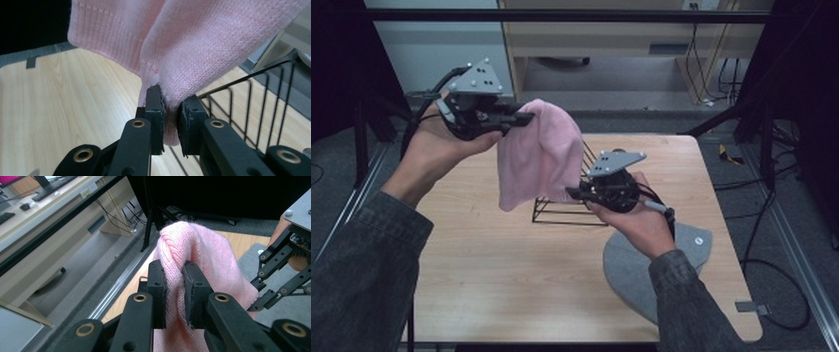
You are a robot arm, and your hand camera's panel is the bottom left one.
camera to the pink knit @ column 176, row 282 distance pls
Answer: 0.3 ft
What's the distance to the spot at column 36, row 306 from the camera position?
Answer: 5.1 ft
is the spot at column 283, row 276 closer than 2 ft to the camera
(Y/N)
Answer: Y
